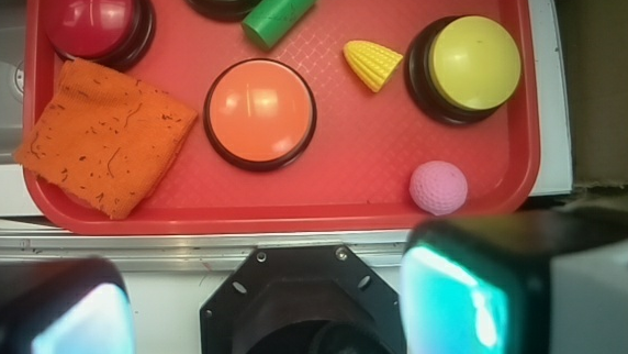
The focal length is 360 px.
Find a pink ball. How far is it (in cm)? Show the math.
Location: (439, 187)
Opposite edges: (408, 188), (468, 188)
Span in pixels = 468 − 408 = 60 px
Actual span ≈ 4.4 cm
Distance from the camera = focal length × actual span / span in pixels = 360 × 4.4 / 60 = 26.4 cm
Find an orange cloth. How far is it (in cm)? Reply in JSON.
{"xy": [105, 139], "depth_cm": 26.8}
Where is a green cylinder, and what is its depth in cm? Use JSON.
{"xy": [281, 6], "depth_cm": 26.1}
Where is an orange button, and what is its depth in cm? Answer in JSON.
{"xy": [261, 111], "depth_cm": 25.3}
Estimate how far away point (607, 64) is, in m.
0.257
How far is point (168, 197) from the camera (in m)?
0.285
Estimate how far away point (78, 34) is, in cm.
25.9
